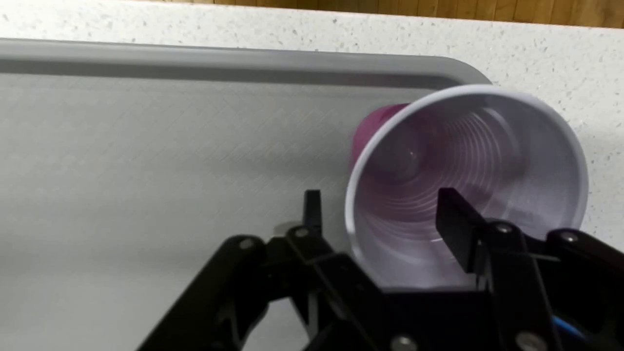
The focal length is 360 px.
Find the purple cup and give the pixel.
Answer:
(467, 166)

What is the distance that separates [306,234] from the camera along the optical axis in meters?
0.121

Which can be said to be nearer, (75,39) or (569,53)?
(75,39)

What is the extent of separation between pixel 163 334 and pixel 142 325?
23.9cm

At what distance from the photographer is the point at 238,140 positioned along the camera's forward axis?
0.243 meters

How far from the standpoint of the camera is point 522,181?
181 mm

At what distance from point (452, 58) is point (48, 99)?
0.265 m

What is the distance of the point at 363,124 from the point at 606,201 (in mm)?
207

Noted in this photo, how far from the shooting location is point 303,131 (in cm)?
24.5

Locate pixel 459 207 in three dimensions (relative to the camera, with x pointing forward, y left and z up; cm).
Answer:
(13.8, -5.6, -1.4)

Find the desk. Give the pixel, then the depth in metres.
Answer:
(536, 48), 0.242 metres

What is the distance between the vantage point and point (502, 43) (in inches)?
9.41

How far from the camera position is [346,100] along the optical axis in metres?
0.241

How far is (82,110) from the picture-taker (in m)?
0.231

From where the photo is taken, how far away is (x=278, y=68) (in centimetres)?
21.9

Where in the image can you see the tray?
(146,161)

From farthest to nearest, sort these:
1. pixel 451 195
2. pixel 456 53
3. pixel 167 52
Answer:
pixel 456 53 → pixel 167 52 → pixel 451 195

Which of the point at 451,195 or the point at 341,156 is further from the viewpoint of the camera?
the point at 341,156

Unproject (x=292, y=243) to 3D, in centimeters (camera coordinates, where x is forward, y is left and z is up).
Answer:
(11.6, 0.8, -2.4)

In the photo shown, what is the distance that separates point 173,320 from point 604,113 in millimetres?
308
